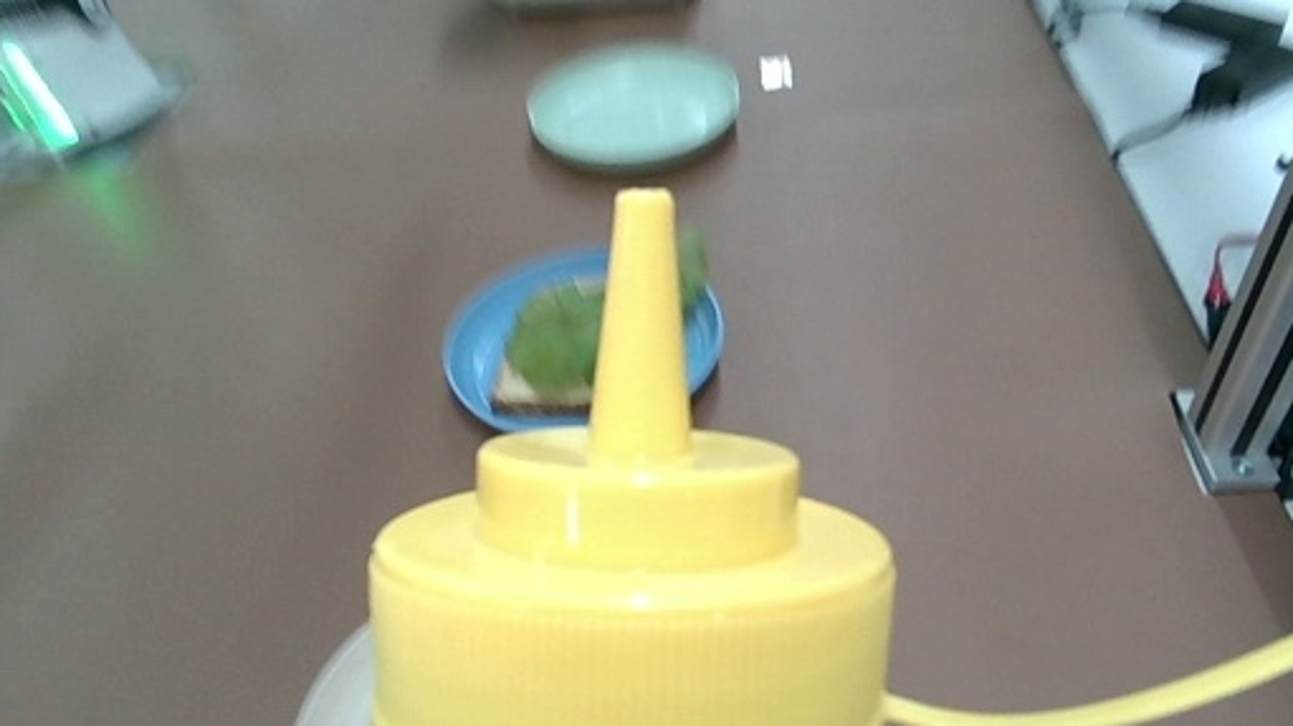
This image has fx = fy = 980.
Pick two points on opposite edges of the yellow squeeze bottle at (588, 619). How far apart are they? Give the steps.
Physical span: about 5.1 cm
Opposite edges: (373, 610), (886, 633)
Span in the image = sqrt((886 - 373)^2 + (633 - 610)^2) = 514 px
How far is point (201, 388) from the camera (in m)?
0.722
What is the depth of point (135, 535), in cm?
63.0
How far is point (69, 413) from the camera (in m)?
0.712
